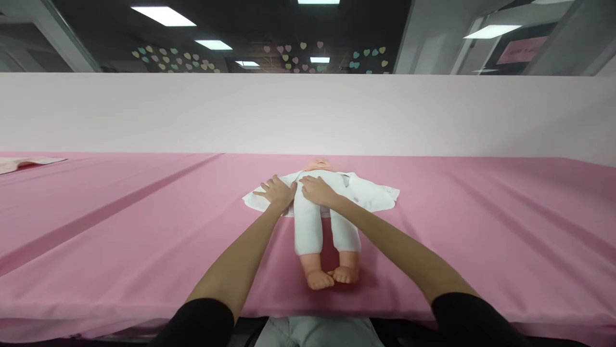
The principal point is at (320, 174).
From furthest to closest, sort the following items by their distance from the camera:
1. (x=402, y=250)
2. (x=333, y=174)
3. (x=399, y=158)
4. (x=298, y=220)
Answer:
(x=399, y=158) > (x=333, y=174) > (x=298, y=220) > (x=402, y=250)

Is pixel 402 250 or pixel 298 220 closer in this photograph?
pixel 402 250

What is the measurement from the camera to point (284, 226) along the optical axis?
37.2cm

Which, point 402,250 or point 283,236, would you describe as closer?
point 402,250

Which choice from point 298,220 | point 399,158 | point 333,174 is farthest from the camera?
point 399,158

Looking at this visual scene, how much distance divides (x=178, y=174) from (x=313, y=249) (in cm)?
71.7

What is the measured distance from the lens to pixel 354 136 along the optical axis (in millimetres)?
691

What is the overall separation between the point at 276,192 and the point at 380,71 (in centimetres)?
230.0

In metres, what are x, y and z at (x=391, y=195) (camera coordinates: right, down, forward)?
(0.229, 0.089, 0.480)

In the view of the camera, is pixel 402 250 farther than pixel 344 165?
No

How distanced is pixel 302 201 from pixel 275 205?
6.7cm

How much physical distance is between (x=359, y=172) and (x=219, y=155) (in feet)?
2.483

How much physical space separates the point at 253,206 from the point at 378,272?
0.354 m

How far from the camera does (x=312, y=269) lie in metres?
0.245

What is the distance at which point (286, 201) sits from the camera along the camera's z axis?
38.0 centimetres

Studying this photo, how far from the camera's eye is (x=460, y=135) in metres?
0.630

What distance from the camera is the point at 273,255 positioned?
306mm

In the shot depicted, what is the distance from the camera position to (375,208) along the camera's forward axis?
451 millimetres

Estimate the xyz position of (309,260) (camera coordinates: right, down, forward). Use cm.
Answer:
(-1.8, 19.6, 25.9)

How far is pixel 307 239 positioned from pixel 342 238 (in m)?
0.069

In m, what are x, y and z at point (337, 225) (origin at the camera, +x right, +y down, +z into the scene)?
(0.038, 0.144, 0.321)

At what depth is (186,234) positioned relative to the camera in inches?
14.03

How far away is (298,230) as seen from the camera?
1.025ft
